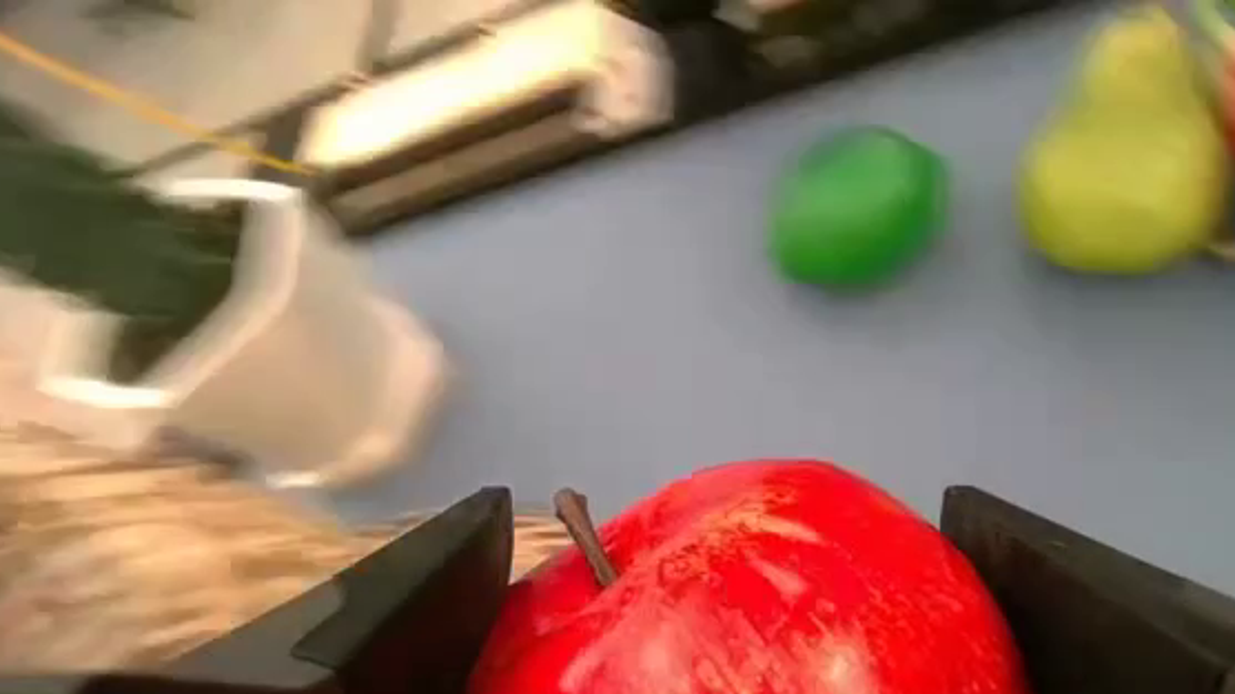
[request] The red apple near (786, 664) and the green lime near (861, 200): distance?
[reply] roughly 0.282 metres
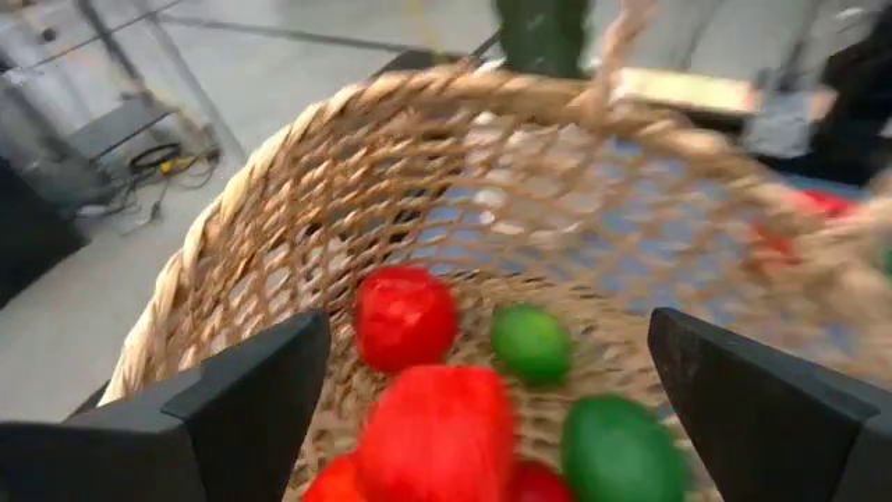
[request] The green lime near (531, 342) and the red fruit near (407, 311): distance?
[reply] roughly 0.087 metres
